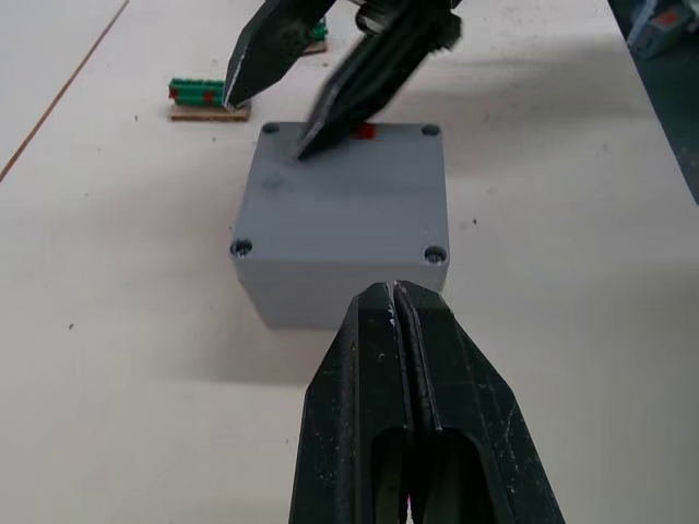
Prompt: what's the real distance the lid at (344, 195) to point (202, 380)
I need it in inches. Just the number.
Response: 3.9

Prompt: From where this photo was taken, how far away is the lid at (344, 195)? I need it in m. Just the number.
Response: 0.156

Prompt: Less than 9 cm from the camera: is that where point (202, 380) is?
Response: no

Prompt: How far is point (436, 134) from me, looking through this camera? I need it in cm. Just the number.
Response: 17.3

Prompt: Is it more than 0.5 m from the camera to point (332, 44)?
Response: no

